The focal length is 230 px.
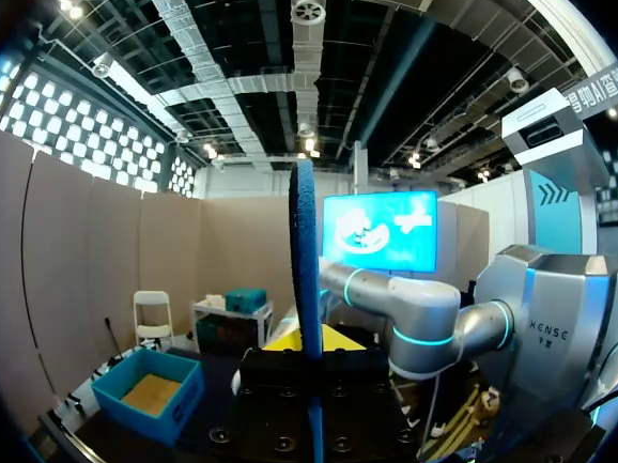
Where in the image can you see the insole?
[306, 287]

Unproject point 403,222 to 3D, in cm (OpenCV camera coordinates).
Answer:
(75.2, -7.2, 169.3)

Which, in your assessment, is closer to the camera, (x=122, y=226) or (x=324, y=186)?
(x=122, y=226)

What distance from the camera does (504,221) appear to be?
6.770 ft

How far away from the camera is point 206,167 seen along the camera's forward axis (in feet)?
26.10

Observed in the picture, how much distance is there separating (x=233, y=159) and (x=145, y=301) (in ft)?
20.95

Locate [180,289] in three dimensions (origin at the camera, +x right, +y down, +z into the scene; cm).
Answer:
(-162.2, 70.8, 244.4)

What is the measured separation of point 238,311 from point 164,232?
1.34 meters

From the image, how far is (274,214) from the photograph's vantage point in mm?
2515

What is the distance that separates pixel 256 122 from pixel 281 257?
5086 millimetres

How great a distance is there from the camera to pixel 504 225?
2.07 meters

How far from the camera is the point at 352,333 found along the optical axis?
6.082 ft

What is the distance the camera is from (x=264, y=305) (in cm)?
225.8

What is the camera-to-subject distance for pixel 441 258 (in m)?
2.07

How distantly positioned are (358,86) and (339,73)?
2.239 feet

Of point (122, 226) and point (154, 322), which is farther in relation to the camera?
point (154, 322)

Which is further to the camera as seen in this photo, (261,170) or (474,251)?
(261,170)

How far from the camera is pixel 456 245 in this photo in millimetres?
2122
